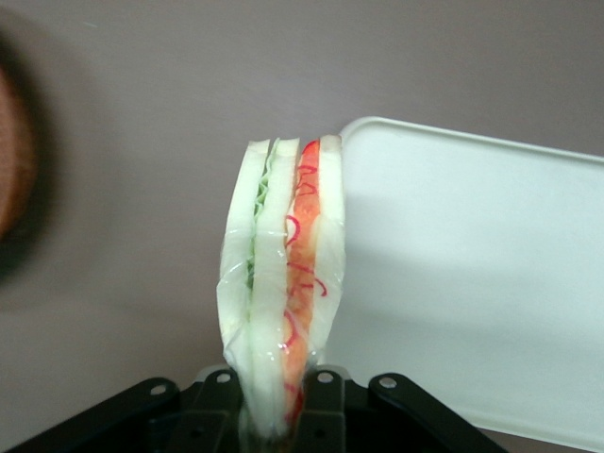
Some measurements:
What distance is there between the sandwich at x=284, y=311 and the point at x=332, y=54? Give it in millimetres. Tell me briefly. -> The sandwich at x=284, y=311 and the point at x=332, y=54 are 269 millimetres apart.
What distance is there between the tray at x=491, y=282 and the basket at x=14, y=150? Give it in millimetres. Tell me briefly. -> The tray at x=491, y=282 and the basket at x=14, y=150 are 426 millimetres apart.
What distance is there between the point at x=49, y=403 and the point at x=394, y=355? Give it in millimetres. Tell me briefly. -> The point at x=49, y=403 and the point at x=394, y=355 are 368 millimetres apart.
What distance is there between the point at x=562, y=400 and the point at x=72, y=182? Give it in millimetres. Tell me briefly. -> The point at x=562, y=400 and the point at x=72, y=182 are 516 millimetres apart.
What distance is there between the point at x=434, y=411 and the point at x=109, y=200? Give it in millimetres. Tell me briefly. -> The point at x=434, y=411 and the point at x=109, y=200 are 349 millimetres apart.
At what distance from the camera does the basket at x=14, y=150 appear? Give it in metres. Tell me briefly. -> The basket at x=14, y=150 is at a depth of 0.297 metres.
